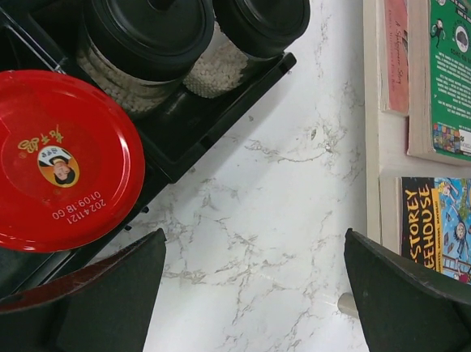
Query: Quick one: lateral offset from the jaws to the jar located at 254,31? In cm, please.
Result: right: 0.1 cm
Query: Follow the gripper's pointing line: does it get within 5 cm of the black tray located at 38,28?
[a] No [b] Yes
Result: [a] No
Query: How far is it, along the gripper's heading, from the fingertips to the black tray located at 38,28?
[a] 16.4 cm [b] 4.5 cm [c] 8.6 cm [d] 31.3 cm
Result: [c] 8.6 cm
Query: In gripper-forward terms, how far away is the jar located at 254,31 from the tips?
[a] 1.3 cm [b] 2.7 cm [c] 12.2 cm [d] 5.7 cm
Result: [c] 12.2 cm
